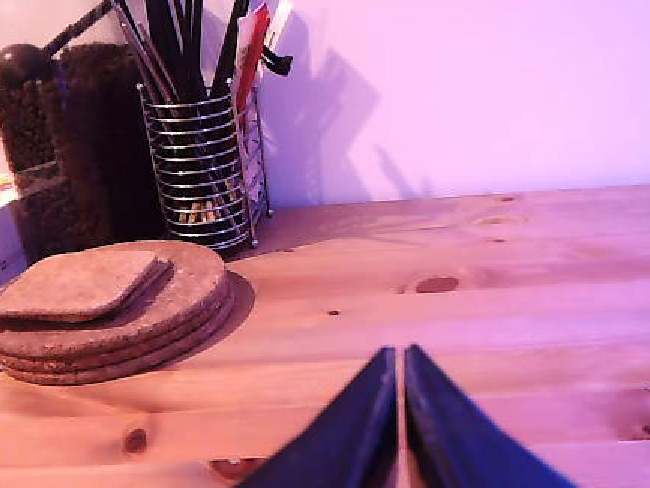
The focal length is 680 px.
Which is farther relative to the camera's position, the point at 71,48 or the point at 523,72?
the point at 523,72

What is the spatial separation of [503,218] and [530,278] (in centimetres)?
14.1

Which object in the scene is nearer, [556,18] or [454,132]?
[556,18]

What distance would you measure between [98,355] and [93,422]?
1.70 inches

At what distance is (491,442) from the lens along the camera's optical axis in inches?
3.52

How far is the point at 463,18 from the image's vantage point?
0.66m

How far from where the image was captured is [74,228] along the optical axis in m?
0.61

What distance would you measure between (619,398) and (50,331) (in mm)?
366

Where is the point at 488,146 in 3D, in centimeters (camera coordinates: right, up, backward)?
(17.7, 10.6, -71.9)

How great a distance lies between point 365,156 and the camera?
0.73 meters

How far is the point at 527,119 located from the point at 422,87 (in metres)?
0.12

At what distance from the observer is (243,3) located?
0.58 meters

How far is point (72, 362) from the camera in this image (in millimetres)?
461

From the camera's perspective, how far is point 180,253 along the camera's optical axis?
0.57 m

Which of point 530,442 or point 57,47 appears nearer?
point 530,442

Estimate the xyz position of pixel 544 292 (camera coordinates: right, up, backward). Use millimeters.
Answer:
(175, -39, -534)

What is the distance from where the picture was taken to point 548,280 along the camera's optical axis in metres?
0.55

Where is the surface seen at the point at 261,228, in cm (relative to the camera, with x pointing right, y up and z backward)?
(-6.9, 1.7, -74.5)

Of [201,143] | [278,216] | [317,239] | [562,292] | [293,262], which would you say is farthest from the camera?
[278,216]

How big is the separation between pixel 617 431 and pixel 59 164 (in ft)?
1.54

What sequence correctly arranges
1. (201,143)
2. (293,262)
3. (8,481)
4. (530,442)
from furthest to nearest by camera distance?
1. (293,262)
2. (201,143)
3. (8,481)
4. (530,442)

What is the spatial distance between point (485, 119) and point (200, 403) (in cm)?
42.6

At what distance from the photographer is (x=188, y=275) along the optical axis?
0.52 meters
